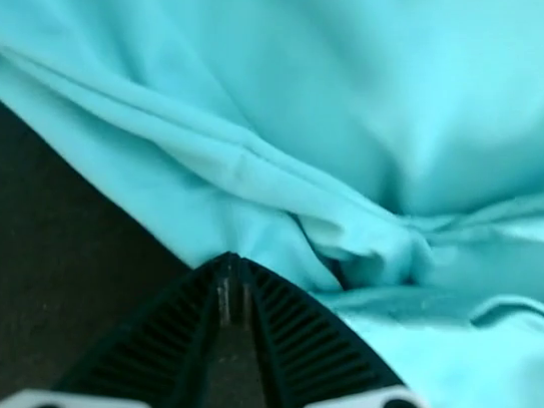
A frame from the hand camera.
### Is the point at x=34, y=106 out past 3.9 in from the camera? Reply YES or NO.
YES

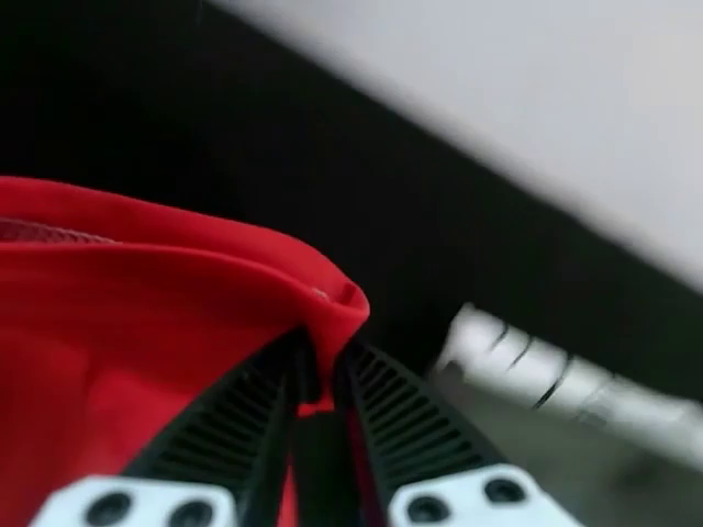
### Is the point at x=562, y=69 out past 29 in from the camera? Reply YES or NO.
NO

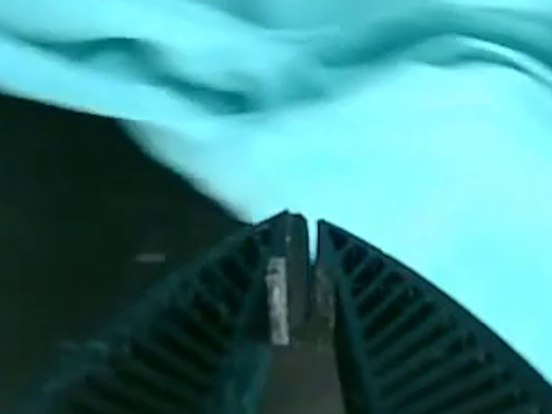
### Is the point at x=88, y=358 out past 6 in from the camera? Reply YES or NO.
NO

